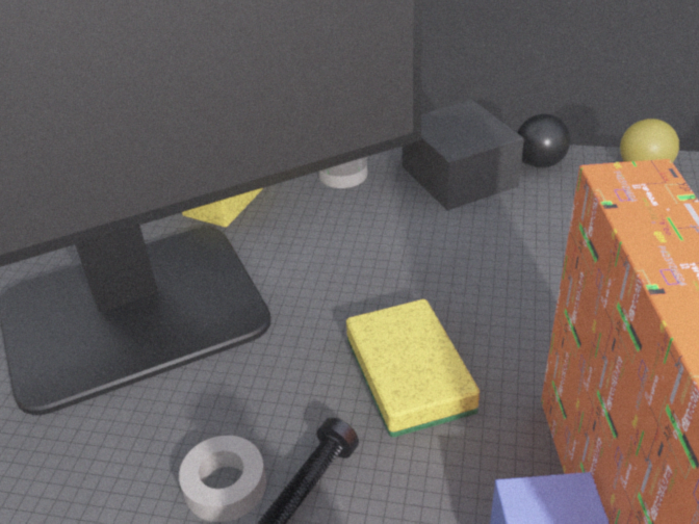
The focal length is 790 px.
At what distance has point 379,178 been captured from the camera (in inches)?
33.77

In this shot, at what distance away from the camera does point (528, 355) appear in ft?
2.131

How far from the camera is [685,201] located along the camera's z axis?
441mm

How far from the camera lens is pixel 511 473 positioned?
563 millimetres

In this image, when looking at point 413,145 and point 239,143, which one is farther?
point 413,145

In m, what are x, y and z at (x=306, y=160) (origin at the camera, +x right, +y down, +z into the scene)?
(-0.038, -0.089, 0.690)

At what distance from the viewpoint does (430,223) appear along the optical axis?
792 millimetres

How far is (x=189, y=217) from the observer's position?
2.686 feet

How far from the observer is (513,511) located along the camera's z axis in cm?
47.4

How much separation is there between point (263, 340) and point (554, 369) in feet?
0.809

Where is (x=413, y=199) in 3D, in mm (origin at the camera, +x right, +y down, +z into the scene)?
(67, -66, 825)

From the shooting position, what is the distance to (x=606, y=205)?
442 millimetres

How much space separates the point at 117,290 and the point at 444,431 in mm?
311

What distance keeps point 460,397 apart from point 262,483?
0.157m

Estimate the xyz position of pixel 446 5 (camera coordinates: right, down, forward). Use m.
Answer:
(0.125, -0.331, 1.023)

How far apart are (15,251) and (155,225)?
20.6 centimetres

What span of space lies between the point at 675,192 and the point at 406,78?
29.9 cm

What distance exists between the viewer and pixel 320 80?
65.0cm

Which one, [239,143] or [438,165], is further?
[438,165]

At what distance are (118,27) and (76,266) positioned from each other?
27.8 centimetres
